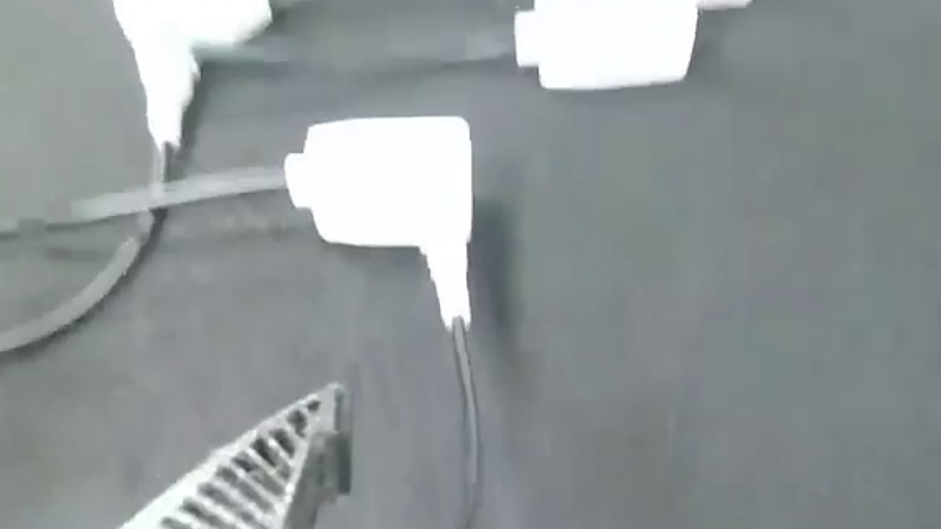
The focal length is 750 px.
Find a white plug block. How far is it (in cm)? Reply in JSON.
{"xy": [608, 25], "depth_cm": 23.3}
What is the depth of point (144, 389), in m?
0.224
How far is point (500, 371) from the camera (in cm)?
20.7
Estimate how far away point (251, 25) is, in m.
0.274
